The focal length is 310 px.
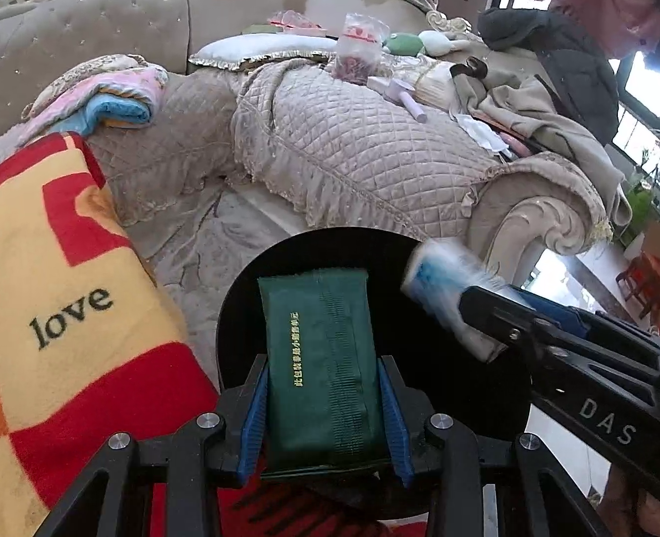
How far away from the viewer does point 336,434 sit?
0.093 metres

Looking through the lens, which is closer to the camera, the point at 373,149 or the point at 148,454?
the point at 148,454

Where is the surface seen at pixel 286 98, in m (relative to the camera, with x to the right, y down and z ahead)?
(-0.131, -0.525, 0.832)

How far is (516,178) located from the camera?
0.456m

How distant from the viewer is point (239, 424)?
7.3 cm

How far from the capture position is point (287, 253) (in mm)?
211

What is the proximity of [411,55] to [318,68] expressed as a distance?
0.365m

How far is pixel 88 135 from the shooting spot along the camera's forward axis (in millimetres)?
596

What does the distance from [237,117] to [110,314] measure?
3.233ft

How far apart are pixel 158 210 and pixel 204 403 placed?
39.85 inches

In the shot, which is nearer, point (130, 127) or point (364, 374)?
point (364, 374)

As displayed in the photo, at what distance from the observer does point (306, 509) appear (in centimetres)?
9.2

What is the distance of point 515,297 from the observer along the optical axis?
132 mm

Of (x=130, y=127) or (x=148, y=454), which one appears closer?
(x=148, y=454)

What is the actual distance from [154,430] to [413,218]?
0.604 meters

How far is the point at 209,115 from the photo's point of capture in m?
0.873

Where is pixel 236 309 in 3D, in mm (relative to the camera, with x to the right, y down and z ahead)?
(-53, 23, 167)
